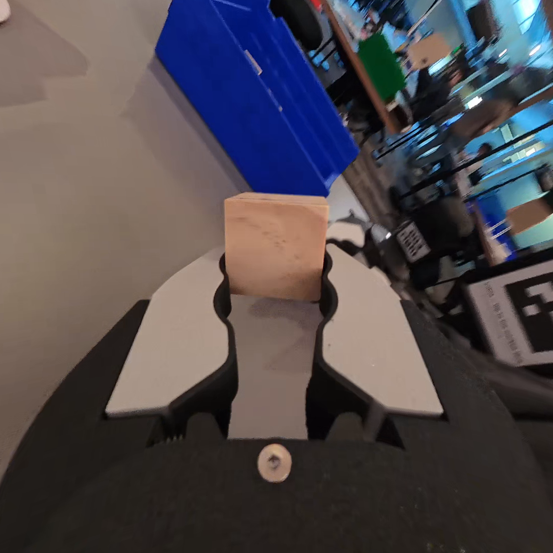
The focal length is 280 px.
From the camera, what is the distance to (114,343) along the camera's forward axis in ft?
0.255

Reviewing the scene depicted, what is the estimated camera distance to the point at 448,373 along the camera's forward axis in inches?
2.73

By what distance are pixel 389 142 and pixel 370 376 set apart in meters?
5.504

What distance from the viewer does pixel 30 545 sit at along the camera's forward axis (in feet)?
0.143

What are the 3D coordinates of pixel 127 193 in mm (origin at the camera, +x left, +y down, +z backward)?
(141, -79, -262)

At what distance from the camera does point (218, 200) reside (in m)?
0.348

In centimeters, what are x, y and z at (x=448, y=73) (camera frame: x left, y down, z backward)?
(-179.9, -213.3, -284.5)

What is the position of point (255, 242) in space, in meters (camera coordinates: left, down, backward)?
(0.008, -0.014, -0.106)

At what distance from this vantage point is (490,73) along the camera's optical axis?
4561 millimetres

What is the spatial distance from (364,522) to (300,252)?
0.079 metres

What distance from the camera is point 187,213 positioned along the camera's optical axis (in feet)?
1.007

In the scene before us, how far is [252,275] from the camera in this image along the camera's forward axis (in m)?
0.112

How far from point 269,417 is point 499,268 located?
658 millimetres

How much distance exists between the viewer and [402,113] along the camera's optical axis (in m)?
1.503

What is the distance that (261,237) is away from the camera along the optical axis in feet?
0.347

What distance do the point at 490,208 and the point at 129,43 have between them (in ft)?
10.904

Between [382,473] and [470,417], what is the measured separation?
0.026m
